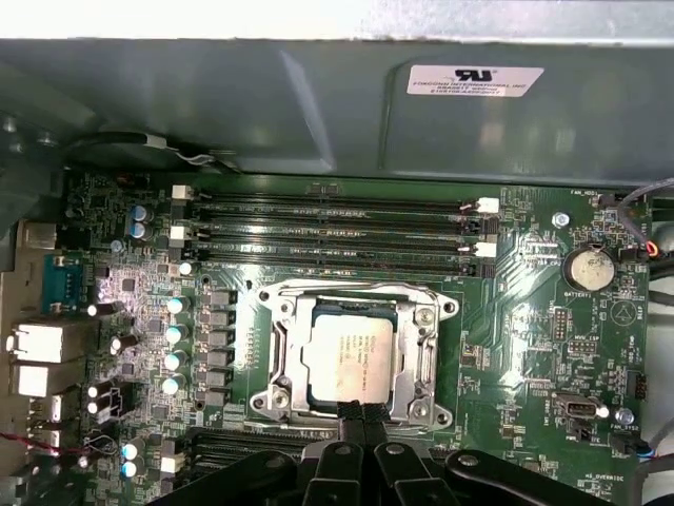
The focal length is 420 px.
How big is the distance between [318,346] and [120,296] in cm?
11.1

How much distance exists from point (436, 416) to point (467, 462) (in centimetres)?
10.6

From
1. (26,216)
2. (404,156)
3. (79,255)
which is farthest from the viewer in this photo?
(79,255)

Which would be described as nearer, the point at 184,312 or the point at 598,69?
the point at 598,69

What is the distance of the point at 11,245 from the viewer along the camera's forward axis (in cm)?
19.4

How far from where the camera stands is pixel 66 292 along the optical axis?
21.8 cm

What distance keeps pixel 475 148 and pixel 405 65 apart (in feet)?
0.236

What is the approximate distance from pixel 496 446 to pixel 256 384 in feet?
0.412

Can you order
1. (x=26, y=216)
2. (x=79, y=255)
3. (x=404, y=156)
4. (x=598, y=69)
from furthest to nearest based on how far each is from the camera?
(x=79, y=255) → (x=26, y=216) → (x=404, y=156) → (x=598, y=69)

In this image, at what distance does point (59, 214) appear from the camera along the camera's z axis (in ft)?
0.718

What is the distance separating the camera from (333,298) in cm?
20.9

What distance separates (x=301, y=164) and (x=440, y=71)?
0.116 metres

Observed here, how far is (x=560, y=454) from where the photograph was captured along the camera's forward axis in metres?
0.204

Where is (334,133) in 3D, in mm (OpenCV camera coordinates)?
(-1, -45, 150)

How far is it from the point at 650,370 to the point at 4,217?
0.313 m

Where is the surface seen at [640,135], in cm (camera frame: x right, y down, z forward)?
(9.9, -4.0, 13.4)

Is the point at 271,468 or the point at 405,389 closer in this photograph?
the point at 271,468

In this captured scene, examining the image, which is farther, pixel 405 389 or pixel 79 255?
pixel 79 255

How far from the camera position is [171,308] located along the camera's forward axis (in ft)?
0.696

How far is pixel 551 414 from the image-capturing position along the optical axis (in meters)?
0.205

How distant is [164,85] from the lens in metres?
0.122

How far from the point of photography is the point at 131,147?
0.185 metres

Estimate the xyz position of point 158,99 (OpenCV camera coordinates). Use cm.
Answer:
(-5.7, -5.1, 13.3)
